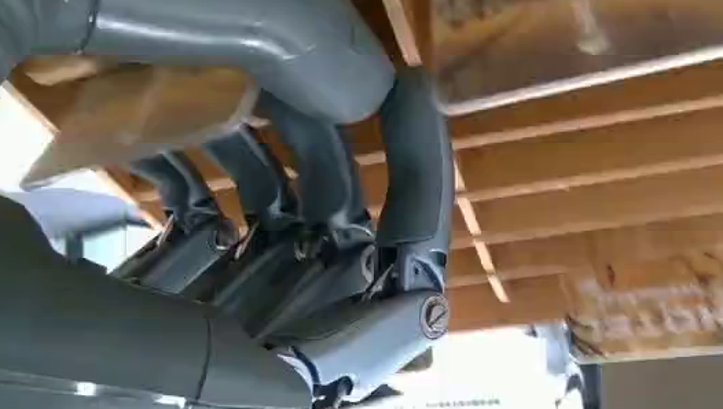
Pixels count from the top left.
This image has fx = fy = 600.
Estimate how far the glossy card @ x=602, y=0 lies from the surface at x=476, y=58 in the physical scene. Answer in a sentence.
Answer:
The straight-line distance between the surface at x=476, y=58 and the glossy card @ x=602, y=0 is 2 cm.
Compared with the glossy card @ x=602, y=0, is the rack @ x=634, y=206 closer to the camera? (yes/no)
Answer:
no
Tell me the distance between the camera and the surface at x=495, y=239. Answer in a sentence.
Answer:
The estimated depth of the surface at x=495, y=239 from the camera is 20 cm.
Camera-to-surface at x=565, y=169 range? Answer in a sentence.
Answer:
Relative to the camera, the surface at x=565, y=169 sits at a depth of 17 cm.
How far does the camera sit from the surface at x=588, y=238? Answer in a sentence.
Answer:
In this image, the depth of the surface at x=588, y=238 is roughly 21 cm.
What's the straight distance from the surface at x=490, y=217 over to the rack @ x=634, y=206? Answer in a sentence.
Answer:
Between the surface at x=490, y=217 and the rack @ x=634, y=206, the distance is 5 cm.
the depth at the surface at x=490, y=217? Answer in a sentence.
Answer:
The camera sees the surface at x=490, y=217 at a depth of 20 cm.
